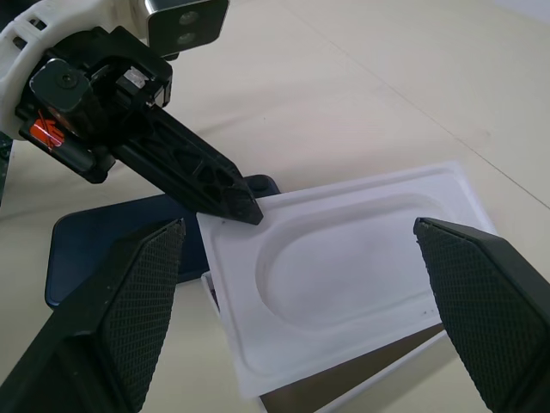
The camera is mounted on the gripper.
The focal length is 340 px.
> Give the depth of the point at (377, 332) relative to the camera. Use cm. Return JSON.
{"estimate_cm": 14.8}
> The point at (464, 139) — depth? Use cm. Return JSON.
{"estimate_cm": 30.7}
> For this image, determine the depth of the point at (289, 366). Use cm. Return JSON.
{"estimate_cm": 13.4}
